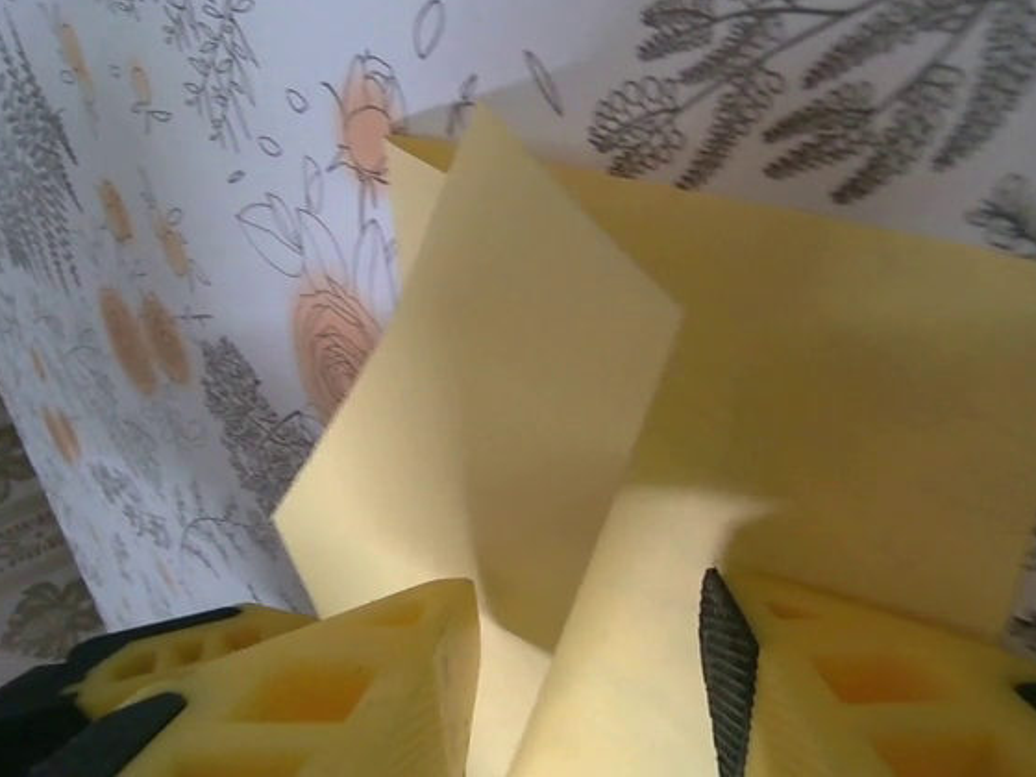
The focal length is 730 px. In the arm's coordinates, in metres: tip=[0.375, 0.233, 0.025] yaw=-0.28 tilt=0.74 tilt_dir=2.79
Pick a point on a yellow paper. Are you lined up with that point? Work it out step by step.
Yellow paper: pixel (472, 454)
Where the gripper would land if it went straight down: (653, 559)
Error right in the image ≈ -0.030 m
Error up in the image ≈ 0.009 m
Image right, in the arm's axes = (cos(yaw), sin(yaw)) = (cos(-0.28), sin(-0.28)) = (0.961, -0.276)
Image up, in the arm's axes = (-sin(yaw), cos(yaw)) = (0.276, 0.961)
Move = error right × image right + error up × image up = -0.030 × (0.961, -0.276) + 0.009 × (0.276, 0.961) = (-0.026, 0.017) m
Goal = tip + move = (0.375, 0.233) + (-0.026, 0.017) = (0.349, 0.250) m
Length of the move = √((-0.026)² + 0.017²) = 0.031 m
Lined up (within 0.02 m)? 0.031 ≥ 0.02, so no
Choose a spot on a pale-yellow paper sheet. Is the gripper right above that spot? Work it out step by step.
Pale-yellow paper sheet: pixel (866, 389)
Where the gripper would land if it went straight down: (653, 559)
Error right in the image ≈ 0.026 m
Error up in the image ≈ 0.036 m
Image right, in the arm's axes = (cos(yaw), sin(yaw)) = (cos(-0.28), sin(-0.28)) = (0.961, -0.276)
Image up, in the arm's axes = (-sin(yaw), cos(yaw)) = (0.276, 0.961)
Move = error right × image right + error up × image up = 0.026 × (0.961, -0.276) + 0.036 × (0.276, 0.961) = (0.035, 0.027) m
Goal = tip + move = (0.375, 0.233) + (0.035, 0.027) = (0.410, 0.260) m
Length of the move = √(0.035² + 0.027²) = 0.044 m
Lined up (within 0.02 m)? 0.044 ≥ 0.02, so no
